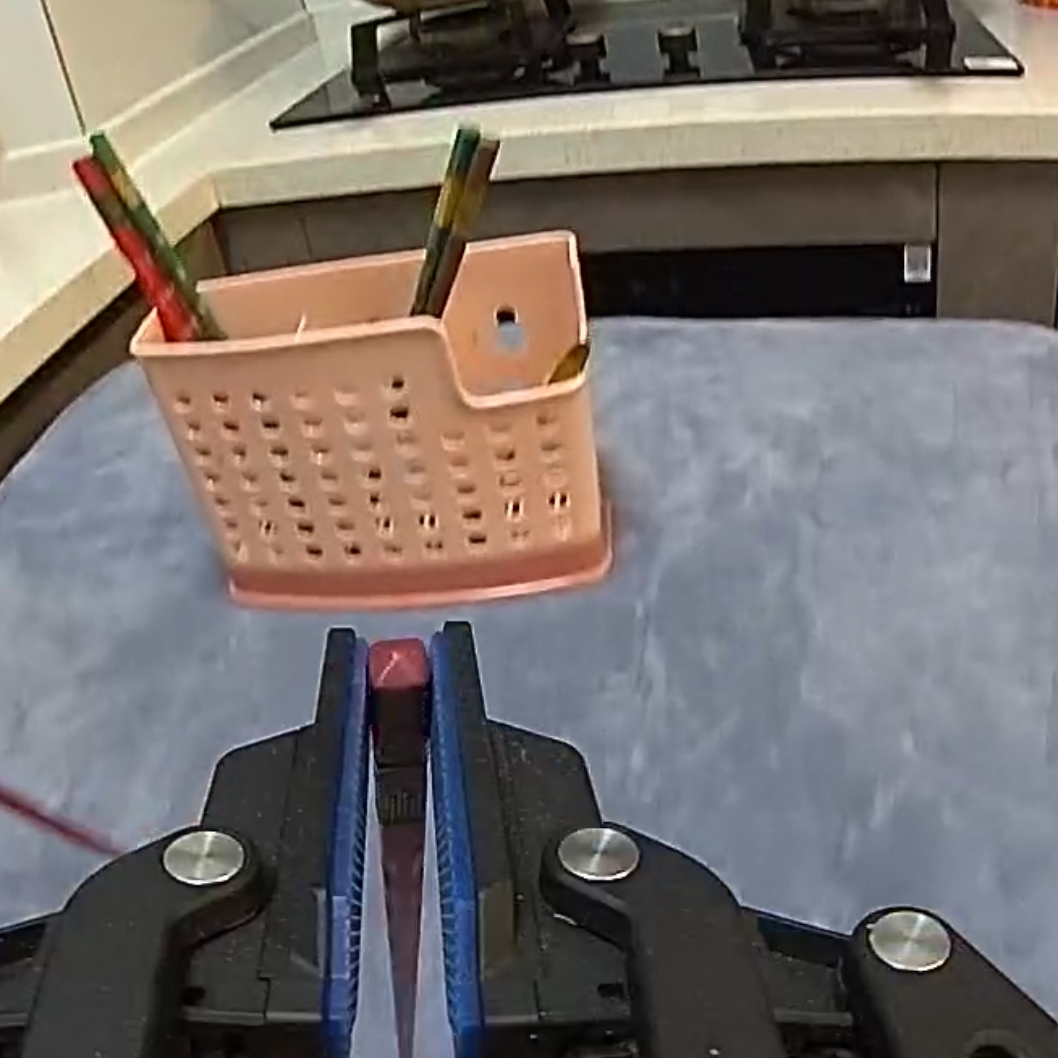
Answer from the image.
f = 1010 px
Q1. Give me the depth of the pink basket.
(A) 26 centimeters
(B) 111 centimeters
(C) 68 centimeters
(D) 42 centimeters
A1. D

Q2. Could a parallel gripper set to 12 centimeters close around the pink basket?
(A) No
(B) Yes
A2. A

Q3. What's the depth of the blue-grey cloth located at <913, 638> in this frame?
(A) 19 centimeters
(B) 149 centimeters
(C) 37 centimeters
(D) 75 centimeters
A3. C

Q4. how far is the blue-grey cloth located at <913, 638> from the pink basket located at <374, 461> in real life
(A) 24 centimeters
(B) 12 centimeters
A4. A

